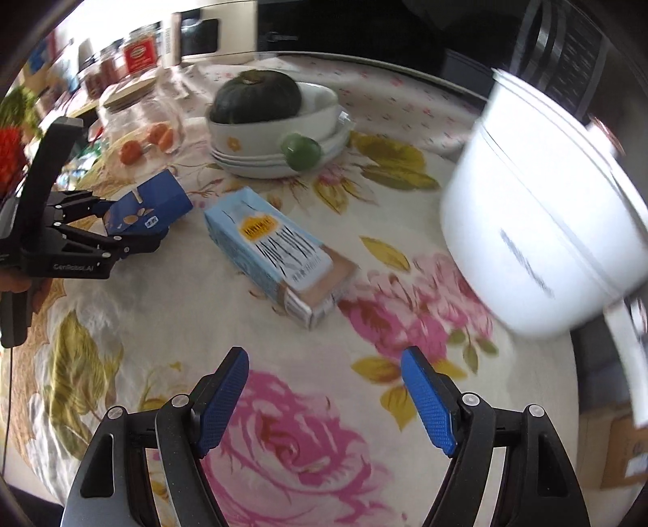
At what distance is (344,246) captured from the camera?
0.713ft

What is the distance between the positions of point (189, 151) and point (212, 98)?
0.435ft

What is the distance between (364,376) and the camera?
0.542 ft

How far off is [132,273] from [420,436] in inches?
11.06

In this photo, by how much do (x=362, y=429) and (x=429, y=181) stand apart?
0.29 metres

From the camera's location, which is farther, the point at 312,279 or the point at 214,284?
the point at 214,284

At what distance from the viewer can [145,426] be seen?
5.8cm

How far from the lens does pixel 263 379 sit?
15.7 centimetres

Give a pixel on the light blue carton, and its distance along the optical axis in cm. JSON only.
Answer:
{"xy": [280, 255], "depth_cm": 16.3}

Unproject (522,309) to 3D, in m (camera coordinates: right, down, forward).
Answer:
(0.164, 0.020, 0.160)

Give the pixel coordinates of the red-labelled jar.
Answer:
[139,53]

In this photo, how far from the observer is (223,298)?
184 mm

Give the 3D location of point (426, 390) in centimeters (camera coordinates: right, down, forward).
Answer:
(3.8, 4.0, 8.3)

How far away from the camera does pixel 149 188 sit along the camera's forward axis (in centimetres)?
18.3

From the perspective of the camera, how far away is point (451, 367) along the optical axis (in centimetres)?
17.3

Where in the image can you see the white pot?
(538, 226)

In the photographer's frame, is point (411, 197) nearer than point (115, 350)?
No

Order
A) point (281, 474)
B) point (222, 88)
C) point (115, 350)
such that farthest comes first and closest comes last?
point (222, 88) → point (115, 350) → point (281, 474)

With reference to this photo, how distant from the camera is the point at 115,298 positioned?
17.1cm

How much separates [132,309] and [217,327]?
89mm
